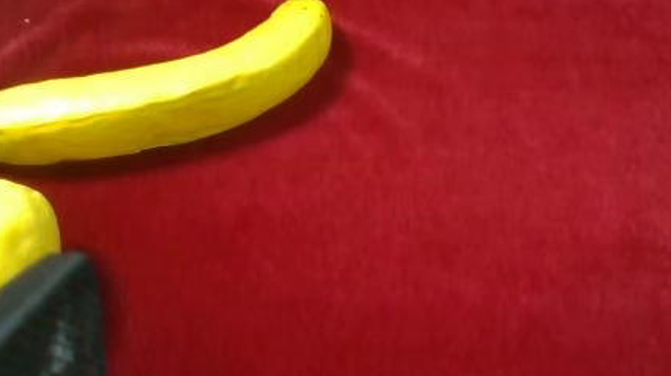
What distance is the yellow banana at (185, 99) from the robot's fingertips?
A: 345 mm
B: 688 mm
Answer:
A: 345 mm
